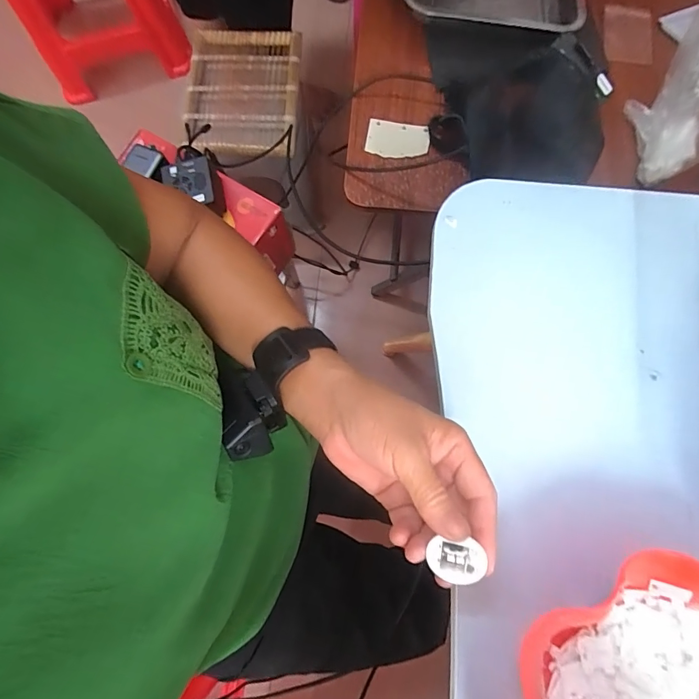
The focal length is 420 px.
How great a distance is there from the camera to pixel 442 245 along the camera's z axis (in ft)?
1.132

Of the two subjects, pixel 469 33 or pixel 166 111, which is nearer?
pixel 469 33

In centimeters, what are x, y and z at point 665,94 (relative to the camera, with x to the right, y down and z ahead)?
(37.9, -30.6, 49.9)

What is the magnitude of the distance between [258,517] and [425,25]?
0.651 meters

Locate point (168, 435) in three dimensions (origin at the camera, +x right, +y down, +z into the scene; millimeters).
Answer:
(-97, 46, 224)

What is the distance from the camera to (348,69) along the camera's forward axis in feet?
3.906

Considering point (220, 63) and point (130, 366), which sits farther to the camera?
point (220, 63)

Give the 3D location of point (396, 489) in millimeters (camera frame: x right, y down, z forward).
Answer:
(31, 94, 279)

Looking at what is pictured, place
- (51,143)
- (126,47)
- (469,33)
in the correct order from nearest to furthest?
(51,143) < (469,33) < (126,47)

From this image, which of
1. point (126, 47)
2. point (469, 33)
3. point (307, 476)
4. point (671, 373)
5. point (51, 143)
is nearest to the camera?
point (51, 143)

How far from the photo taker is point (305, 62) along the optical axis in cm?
123.8

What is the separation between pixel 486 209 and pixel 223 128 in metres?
0.703

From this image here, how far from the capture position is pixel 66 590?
0.187 metres

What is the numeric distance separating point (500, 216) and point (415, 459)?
0.223 metres

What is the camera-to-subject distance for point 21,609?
17.3cm

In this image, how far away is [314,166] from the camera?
1030 millimetres

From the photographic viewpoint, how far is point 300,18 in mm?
1307

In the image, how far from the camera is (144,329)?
0.213 meters

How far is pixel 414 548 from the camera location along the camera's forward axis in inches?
9.57

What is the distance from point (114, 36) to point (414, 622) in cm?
153.4

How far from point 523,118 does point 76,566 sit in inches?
22.96

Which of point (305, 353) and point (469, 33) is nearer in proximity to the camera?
point (305, 353)

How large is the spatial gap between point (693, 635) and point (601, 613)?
0.089 metres
